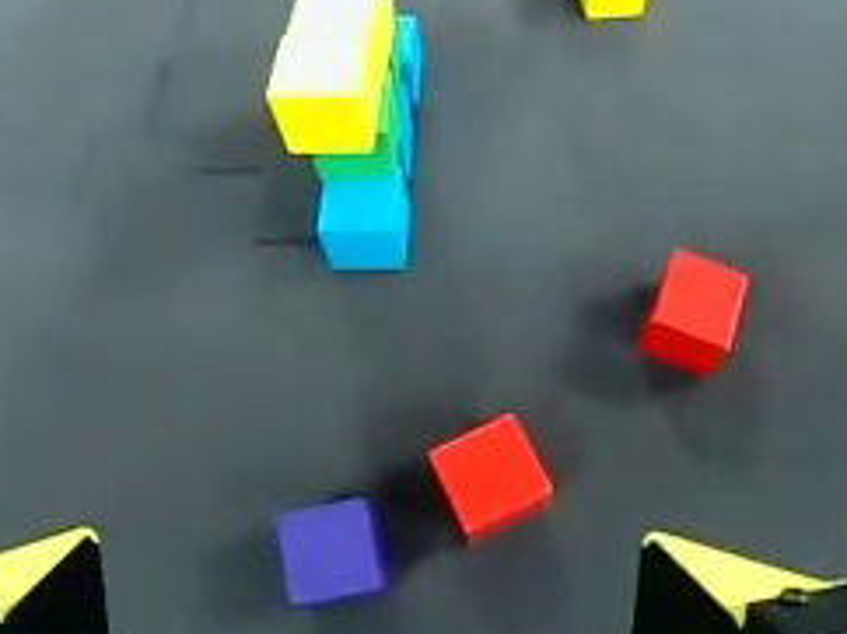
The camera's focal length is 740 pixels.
Question: To reach the red cube at column 694, row 320 from the image centre, should the gripper move towards or away from the image's right edge?
Answer: towards

Question: If the column index for the red cube at column 694, row 320 were accidentally copied from the blue cube at column 358, row 208, would it be too large or too small, with columns numbered left to right?
Answer: too small

